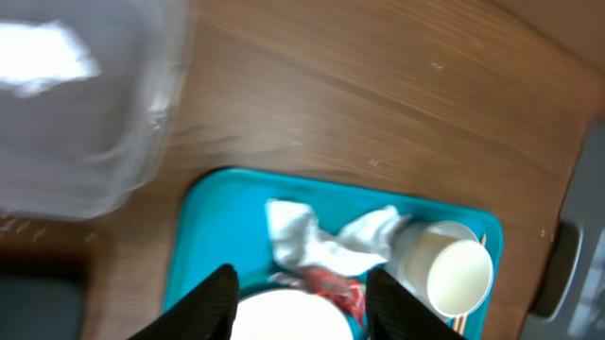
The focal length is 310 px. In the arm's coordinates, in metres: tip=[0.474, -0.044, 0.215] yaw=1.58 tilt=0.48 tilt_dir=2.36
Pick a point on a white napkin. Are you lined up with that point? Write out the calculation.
White napkin: at (350, 253)
Going straight down, the gripper lands at: (225, 178)
Offset right in the image: about 0.111 m
Offset up in the image: about -0.071 m
Image right, in the arm's axes = (cos(yaw), sin(yaw)) = (cos(1.58), sin(1.58)) = (-0.009, 1.000)
Image up, in the arm's axes = (-sin(yaw), cos(yaw)) = (-1.000, -0.009)
Move = offset right * image right + offset up * image up = 0.111 * (-0.009, 1.000) + (-0.071) * (-1.000, -0.009) = (0.070, 0.112) m
New position = tip + move = (0.474, -0.044) + (0.070, 0.112) = (0.544, 0.068) m
Length of the move = sqrt(0.070^2 + 0.112^2) = 0.132 m
Lined up (within 0.02 m)? 0.132 >= 0.02, so no
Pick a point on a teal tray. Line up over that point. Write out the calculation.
Teal tray: at (223, 232)
Going straight down, the gripper lands at: (225, 178)
Offset right in the image: about -0.003 m
Offset up in the image: about -0.054 m
Image right, in the arm's axes = (cos(yaw), sin(yaw)) = (cos(1.58), sin(1.58)) = (-0.009, 1.000)
Image up, in the arm's axes = (-sin(yaw), cos(yaw)) = (-1.000, -0.009)
Move = offset right * image right + offset up * image up = -0.003 * (-0.009, 1.000) + (-0.054) * (-1.000, -0.009) = (0.054, -0.003) m
New position = tip + move = (0.474, -0.044) + (0.054, -0.003) = (0.528, -0.047) m
Length of the move = sqrt(0.054^2 + (-0.003)^2) = 0.054 m
Lined up before the move (within 0.02 m)? 0.054 >= 0.02, so no
